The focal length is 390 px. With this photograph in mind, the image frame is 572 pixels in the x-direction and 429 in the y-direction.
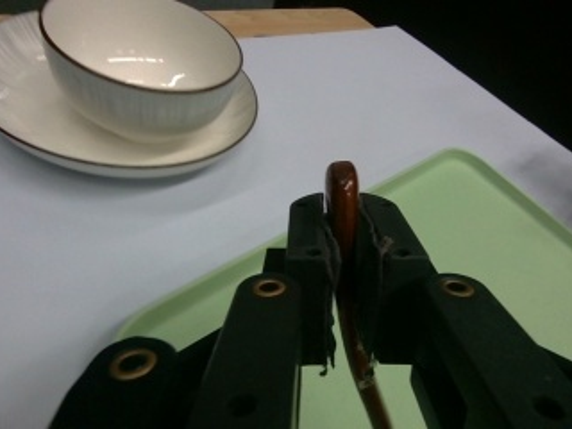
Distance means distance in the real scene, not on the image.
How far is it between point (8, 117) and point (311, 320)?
0.812 feet

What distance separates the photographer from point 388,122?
1.334 feet

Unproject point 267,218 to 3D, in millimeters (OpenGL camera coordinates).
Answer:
(-12, -3, -268)

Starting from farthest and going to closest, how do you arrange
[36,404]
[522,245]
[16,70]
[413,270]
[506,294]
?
[522,245] > [506,294] > [16,70] > [36,404] > [413,270]

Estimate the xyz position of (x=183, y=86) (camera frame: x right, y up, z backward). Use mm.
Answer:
(-72, 90, -277)

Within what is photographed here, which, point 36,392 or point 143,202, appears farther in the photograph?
point 143,202

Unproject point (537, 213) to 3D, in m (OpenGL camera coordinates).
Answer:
(0.243, 0.001, -0.362)

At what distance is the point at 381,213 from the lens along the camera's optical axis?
0.313 feet

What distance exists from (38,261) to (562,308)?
0.362 meters

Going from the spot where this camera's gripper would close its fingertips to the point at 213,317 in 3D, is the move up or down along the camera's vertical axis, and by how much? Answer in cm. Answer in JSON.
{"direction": "down", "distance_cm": 4.7}

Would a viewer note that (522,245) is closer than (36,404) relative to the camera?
No

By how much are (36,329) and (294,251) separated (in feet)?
0.527

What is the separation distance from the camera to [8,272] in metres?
0.196

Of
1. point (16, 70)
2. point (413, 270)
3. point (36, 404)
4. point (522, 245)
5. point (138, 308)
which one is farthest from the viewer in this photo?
point (522, 245)

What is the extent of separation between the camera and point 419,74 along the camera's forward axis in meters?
0.514

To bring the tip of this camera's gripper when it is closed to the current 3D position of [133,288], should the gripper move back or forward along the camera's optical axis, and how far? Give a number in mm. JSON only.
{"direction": "forward", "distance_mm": 95}

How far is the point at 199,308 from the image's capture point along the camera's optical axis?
0.678 feet

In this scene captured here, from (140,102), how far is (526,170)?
1.373 ft

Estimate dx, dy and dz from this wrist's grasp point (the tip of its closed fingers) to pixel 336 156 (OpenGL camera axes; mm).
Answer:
(30, 59, -227)

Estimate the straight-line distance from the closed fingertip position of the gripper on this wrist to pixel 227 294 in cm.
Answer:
12.0

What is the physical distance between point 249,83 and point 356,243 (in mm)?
249

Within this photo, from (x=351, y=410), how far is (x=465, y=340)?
160 millimetres

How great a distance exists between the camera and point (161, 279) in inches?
8.53

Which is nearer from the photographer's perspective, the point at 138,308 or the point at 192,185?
the point at 138,308

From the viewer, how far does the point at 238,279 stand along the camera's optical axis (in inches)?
8.84

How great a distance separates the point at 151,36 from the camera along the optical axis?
0.279m

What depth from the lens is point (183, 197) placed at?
258 millimetres
